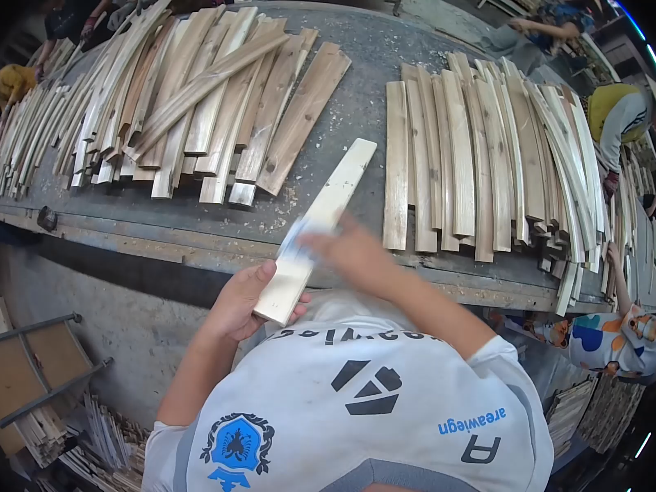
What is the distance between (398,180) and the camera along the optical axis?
0.532 meters

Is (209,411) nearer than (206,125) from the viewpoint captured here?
Yes

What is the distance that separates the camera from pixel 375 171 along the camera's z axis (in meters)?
0.558

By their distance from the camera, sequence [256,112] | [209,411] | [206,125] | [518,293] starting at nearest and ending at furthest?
[209,411], [206,125], [256,112], [518,293]

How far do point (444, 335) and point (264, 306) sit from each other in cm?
24.8

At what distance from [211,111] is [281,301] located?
1.290ft

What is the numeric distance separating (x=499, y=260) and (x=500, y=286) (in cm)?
7.3

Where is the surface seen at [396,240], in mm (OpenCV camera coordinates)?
(145, -13, 522)

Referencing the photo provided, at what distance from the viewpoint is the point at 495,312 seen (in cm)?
129.8

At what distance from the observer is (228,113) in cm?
43.0

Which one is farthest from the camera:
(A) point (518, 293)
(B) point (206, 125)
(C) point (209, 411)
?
(A) point (518, 293)

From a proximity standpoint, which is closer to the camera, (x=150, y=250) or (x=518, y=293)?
(x=150, y=250)

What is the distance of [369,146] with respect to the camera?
536 mm

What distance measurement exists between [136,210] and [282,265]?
48.3 centimetres

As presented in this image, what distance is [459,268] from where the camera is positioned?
56.3 cm

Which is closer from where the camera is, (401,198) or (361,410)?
(361,410)

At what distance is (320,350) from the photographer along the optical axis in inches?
8.69

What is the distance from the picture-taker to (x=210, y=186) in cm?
44.1

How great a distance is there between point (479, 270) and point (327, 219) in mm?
449

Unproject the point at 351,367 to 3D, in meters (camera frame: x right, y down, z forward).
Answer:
(0.021, 0.108, 0.207)

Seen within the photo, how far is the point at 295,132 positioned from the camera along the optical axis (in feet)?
1.645

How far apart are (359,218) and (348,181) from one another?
119 millimetres

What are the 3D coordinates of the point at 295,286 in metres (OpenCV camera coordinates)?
(-0.041, 0.051, 0.315)
